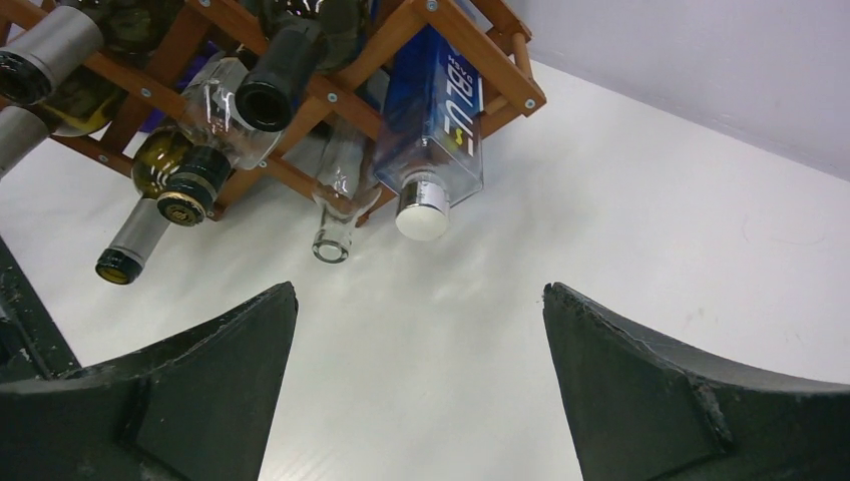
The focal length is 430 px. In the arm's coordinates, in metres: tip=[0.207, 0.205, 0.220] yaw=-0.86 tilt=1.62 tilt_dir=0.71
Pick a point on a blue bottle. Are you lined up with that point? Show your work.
Blue bottle: at (429, 165)
Where the gripper would land if it went straight down: (421, 464)
Offset right in the picture: about 0.005 m
Offset up in the picture: about 0.137 m
Picture right, in the arm's axes = (cos(yaw), sin(yaw)) = (cos(-0.86), sin(-0.86)) = (0.652, -0.758)
Picture up, in the arm's axes = (-sin(yaw), cos(yaw)) = (0.758, 0.652)
Move = offset right * picture right + offset up * picture up = 0.005 * (0.652, -0.758) + 0.137 * (0.758, 0.652) = (0.107, 0.086) m
Goal = tip + move = (0.207, 0.205) + (0.107, 0.086) = (0.314, 0.291) m
Length of the move = sqrt(0.107^2 + 0.086^2) = 0.137 m
Lined up (within 0.02 m)? 0.137 >= 0.02, so no
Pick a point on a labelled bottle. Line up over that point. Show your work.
Labelled bottle: at (75, 112)
Where the gripper would land if it went straight down: (421, 464)
Offset right in the picture: about -0.282 m
Offset up in the picture: about 0.224 m
Picture right, in the arm's axes = (cos(yaw), sin(yaw)) = (cos(-0.86), sin(-0.86)) = (0.652, -0.758)
Picture up, in the arm's axes = (-sin(yaw), cos(yaw)) = (0.758, 0.652)
Move = offset right * picture right + offset up * picture up = -0.282 * (0.652, -0.758) + 0.224 * (0.758, 0.652) = (-0.014, 0.360) m
Goal = tip + move = (0.207, 0.205) + (-0.014, 0.360) = (0.193, 0.565) m
Length of the move = sqrt((-0.014)^2 + 0.360^2) = 0.360 m
Already lined up (within 0.02 m)? 0.360 >= 0.02, so no
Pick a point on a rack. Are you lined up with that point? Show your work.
Rack: at (217, 20)
Where the gripper would land if it went straight down: (421, 464)
Offset right in the picture: about -0.142 m
Offset up in the picture: about 0.225 m
Picture right, in the arm's axes = (cos(yaw), sin(yaw)) = (cos(-0.86), sin(-0.86)) = (0.652, -0.758)
Picture up, in the arm's axes = (-sin(yaw), cos(yaw)) = (0.758, 0.652)
Move = offset right * picture right + offset up * picture up = -0.142 * (0.652, -0.758) + 0.225 * (0.758, 0.652) = (0.078, 0.254) m
Goal = tip + move = (0.207, 0.205) + (0.078, 0.254) = (0.285, 0.459) m
Length of the move = sqrt(0.078^2 + 0.254^2) = 0.266 m
Lined up (within 0.02 m)? 0.266 >= 0.02, so no
